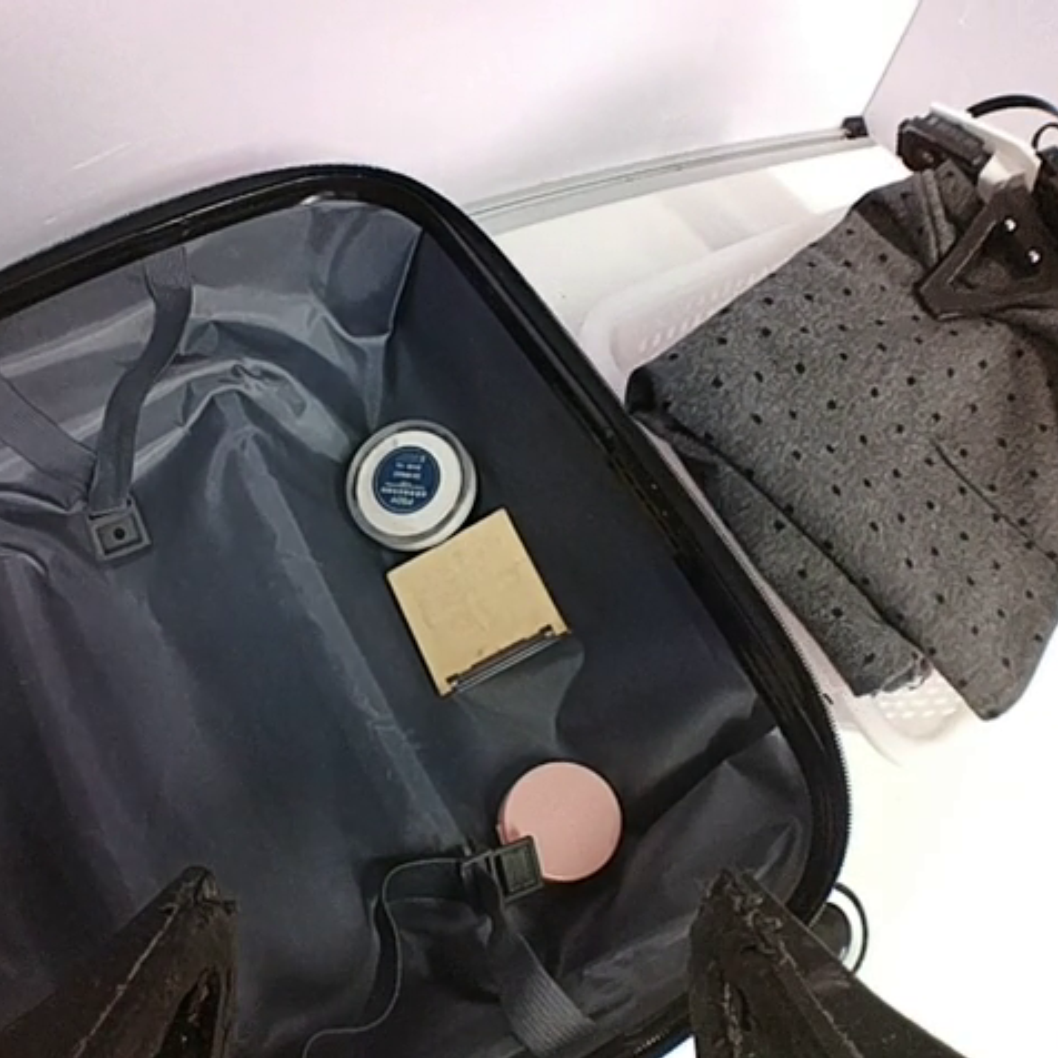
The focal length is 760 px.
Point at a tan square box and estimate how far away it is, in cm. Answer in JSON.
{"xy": [483, 601], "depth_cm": 35.7}
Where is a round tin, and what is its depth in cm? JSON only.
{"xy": [412, 483], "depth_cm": 37.0}
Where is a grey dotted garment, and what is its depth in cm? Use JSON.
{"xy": [936, 467], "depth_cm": 28.7}
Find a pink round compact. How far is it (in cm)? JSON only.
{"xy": [559, 819], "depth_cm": 31.7}
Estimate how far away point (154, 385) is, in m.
0.36
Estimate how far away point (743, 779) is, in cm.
27.7
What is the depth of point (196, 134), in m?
0.39
